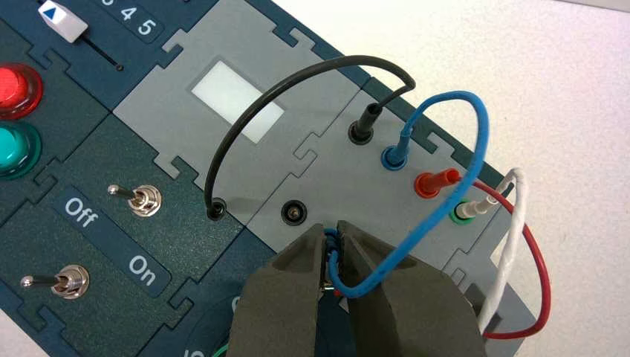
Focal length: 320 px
Along the camera's viewing axis, the empty socket seen at (295,213) is 16.5 cm out.
From the viewpoint of this photo, the blue plug seen at (394,154) is 15.9 cm away.
Depth comparison of the point at (200,227) and the point at (570,299): the farther is the point at (570,299).
